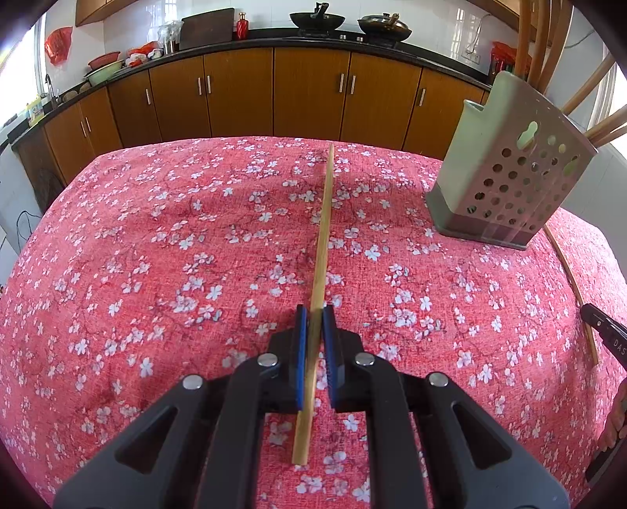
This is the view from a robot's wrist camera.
Query: 0.08 m — is the wooden chopstick located at 322,243 closer than that to the camera? Yes or no?
Result: no
Query: What's the distance from my viewpoint to the red floral cloth located at 157,255? No need to be exact.
Result: 0.14 m
Query: Give an estimate of the distance between the wooden chopstick located at 322,243 and point 328,65. No need to be exact.
Result: 1.18 m
Query: Which of point 218,224 and point 429,118 is at the front, depth-wise?
Result: point 218,224
Query: does the grey perforated utensil holder located at 506,176 exceed 0.2 m in distance from the camera
Yes or no?
Result: no
Query: Give me the range from the camera to point 281,129. No need to be exact.
Result: 1.19 m
Query: Determine whether point 328,65 is positioned farther from the camera than point 274,228. Yes or no?
Result: yes
